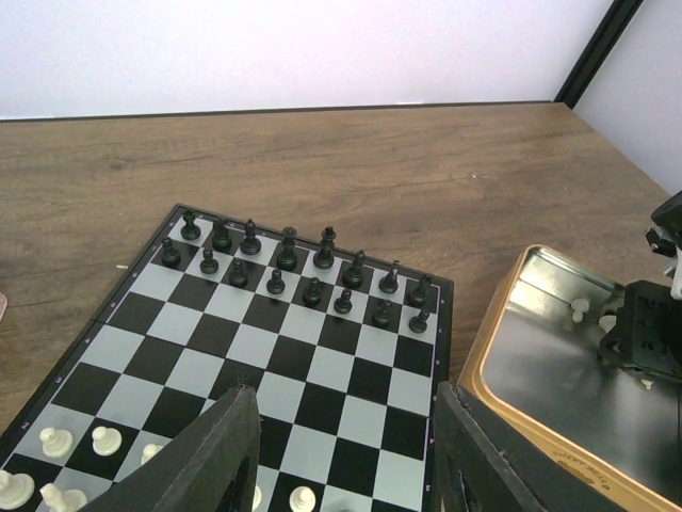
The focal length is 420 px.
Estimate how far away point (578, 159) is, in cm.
62.7
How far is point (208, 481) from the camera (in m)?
0.065
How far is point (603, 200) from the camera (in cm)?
56.9
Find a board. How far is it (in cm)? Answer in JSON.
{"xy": [344, 384], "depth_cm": 31.6}
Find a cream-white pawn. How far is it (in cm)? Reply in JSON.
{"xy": [108, 440], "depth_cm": 25.4}
